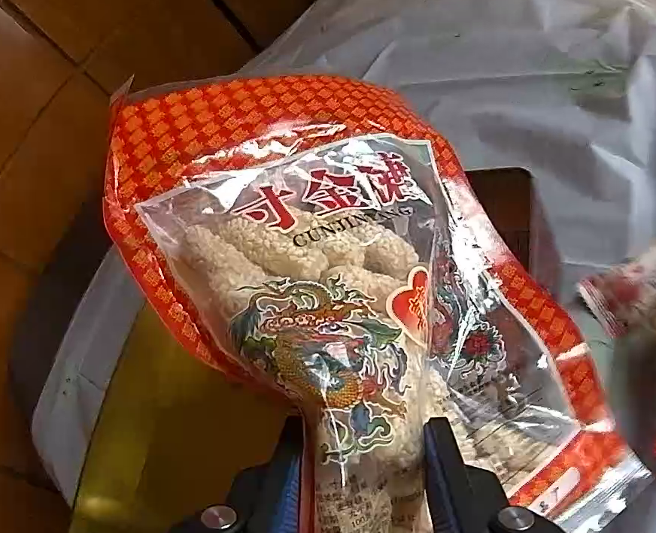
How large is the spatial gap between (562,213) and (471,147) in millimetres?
87

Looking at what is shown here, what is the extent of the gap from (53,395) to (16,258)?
0.426 meters

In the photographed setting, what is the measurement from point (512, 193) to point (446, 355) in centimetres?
11.4

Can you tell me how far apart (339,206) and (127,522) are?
0.310 m

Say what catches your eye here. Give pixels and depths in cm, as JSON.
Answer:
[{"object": "white-covered table", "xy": [601, 67], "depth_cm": 27.2}, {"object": "orange snack bag", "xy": [344, 323], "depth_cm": 11.1}]

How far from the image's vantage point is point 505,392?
126mm

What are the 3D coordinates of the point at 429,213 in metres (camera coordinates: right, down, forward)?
(0.033, -0.018, 0.148)

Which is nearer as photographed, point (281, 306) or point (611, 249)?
point (281, 306)

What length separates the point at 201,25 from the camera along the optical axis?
99.9 cm

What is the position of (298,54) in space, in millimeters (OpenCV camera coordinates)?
(-43, -279, 564)

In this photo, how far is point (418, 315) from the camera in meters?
0.121

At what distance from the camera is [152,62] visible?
3.014 feet

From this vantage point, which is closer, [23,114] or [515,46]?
[515,46]

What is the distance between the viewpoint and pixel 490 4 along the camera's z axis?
15.45 inches

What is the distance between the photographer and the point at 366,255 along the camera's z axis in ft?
0.424

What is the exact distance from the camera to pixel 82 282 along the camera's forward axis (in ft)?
2.027

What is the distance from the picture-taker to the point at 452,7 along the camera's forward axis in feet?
1.376

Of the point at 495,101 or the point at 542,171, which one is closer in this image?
the point at 542,171
